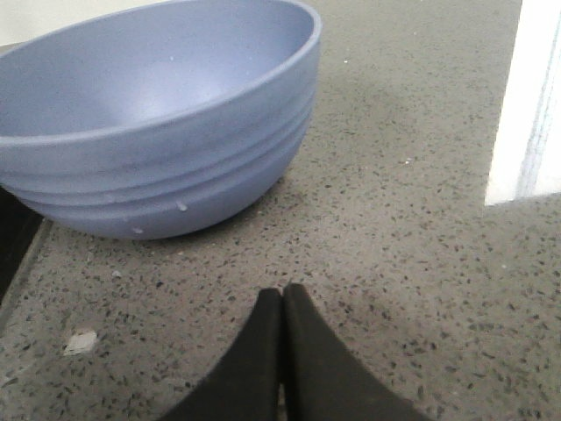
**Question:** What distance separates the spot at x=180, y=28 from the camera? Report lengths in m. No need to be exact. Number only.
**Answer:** 0.24

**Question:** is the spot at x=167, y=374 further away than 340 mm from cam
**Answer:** no

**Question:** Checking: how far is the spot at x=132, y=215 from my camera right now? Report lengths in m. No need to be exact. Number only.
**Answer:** 0.14

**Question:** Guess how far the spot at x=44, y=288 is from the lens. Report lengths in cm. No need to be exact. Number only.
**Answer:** 18

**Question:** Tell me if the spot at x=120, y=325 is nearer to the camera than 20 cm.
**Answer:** yes

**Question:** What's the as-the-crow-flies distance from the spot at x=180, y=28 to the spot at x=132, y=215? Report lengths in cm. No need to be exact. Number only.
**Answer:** 14

